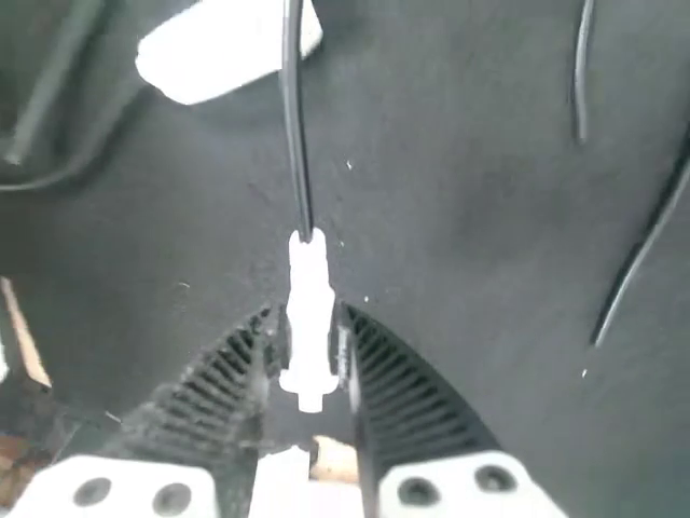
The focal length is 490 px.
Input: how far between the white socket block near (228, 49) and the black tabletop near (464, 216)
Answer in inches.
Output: Approximately 4.2 inches
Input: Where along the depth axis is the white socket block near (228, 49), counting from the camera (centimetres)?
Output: Approximately 14.2 centimetres
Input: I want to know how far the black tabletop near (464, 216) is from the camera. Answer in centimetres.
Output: Approximately 19.3 centimetres
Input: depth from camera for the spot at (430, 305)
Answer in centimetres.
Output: Approximately 21.3 centimetres
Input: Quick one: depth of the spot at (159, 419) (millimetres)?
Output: Approximately 88 millimetres
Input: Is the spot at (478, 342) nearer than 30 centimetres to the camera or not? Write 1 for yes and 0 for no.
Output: 1
